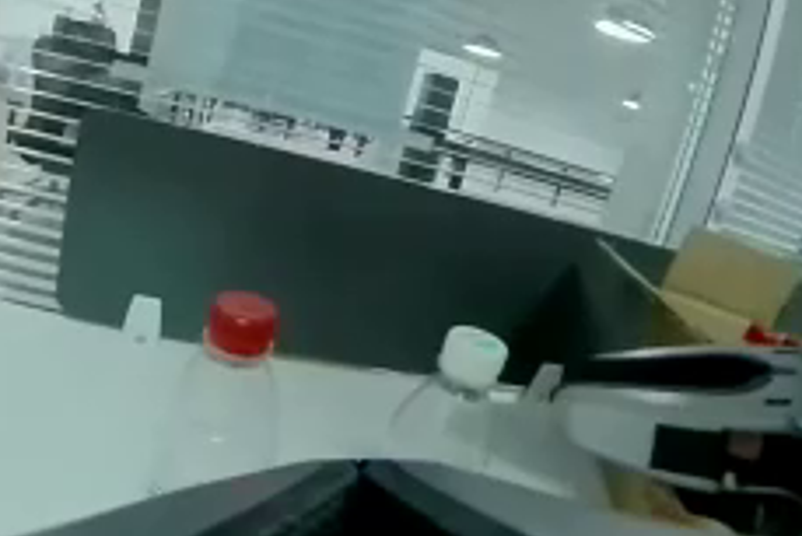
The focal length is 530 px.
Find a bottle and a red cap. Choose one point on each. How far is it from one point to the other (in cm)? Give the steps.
Bottle: pixel (222, 425), depth ≈ 23.1 cm
Red cap: pixel (246, 320), depth ≈ 23.0 cm
Gap across the image ≈ 5.3 cm
Depth gap = 23.1 - 23.0 = 0.1 cm
Distance = sqrt(gap across the image^2 + depth gap^2) = sqrt(5.3^2 + 0.1^2) = 5.3 cm
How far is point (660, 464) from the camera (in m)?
0.175
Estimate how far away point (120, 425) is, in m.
0.433
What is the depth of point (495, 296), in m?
0.656
